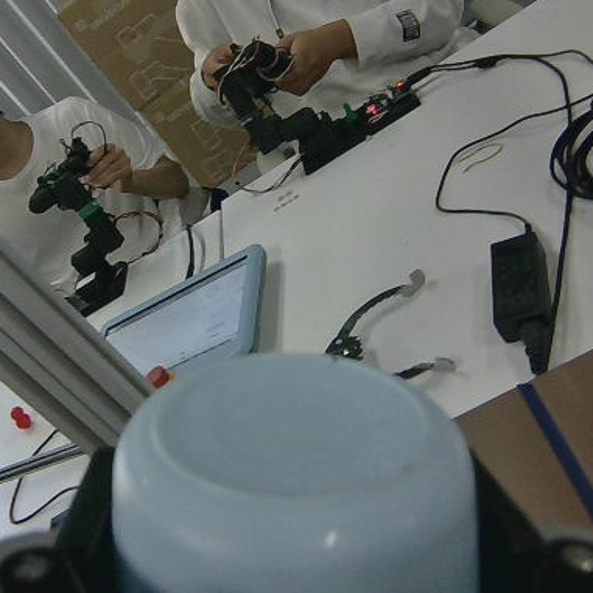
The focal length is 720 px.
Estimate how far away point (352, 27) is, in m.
1.309
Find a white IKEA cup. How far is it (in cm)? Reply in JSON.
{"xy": [274, 472], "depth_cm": 10.3}
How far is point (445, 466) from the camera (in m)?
0.106
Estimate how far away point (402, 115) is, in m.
1.065
